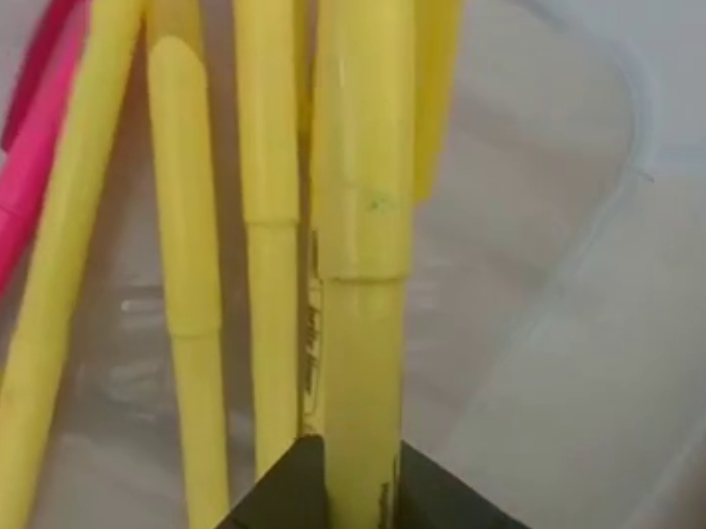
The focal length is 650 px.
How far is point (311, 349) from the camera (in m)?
0.135
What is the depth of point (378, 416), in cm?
8.1
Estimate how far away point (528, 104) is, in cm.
14.6
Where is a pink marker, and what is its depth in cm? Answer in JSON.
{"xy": [6, 227], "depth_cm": 13.3}
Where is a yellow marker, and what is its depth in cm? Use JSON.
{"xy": [174, 34], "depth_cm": 12.5}
